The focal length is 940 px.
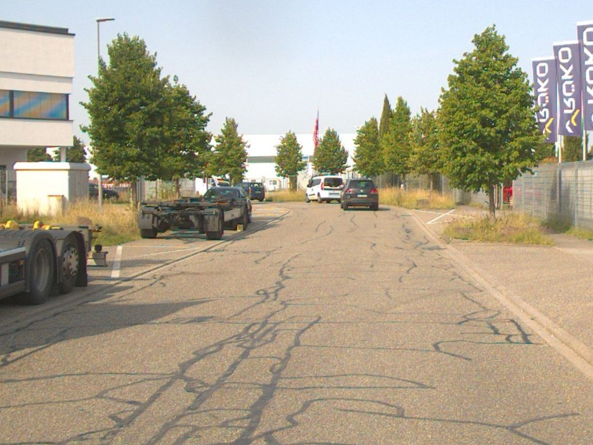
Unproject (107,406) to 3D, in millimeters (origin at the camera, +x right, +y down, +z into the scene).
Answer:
(-1381, 1288, 7179)

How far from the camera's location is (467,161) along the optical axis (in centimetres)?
2594

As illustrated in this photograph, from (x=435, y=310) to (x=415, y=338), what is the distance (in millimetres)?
2290

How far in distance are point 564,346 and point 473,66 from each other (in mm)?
18126

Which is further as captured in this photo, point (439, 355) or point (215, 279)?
point (215, 279)

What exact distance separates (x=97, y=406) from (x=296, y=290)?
7689mm

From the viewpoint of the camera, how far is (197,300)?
13.8m

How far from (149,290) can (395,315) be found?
17.6ft

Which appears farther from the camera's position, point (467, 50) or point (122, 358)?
point (467, 50)

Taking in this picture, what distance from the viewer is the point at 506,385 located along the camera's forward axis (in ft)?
24.7

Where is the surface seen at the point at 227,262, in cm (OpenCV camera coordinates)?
(-149, 83, 2083)

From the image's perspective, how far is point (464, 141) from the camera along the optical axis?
85.4ft

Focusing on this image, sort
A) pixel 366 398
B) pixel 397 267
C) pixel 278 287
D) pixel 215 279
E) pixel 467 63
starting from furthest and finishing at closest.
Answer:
pixel 467 63 > pixel 397 267 > pixel 215 279 > pixel 278 287 > pixel 366 398

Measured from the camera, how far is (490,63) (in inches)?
1030

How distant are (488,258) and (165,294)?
314 inches

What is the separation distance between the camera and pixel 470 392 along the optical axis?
7.18 m

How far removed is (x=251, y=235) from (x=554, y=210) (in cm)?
1021

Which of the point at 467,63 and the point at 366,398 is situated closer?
the point at 366,398

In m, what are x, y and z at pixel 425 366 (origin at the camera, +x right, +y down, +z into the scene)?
(1.15, 1.23, 8.33)

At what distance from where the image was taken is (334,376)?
7973 mm

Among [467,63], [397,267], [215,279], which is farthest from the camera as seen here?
[467,63]

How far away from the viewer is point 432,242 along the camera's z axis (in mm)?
26412

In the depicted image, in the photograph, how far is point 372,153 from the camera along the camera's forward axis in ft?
222
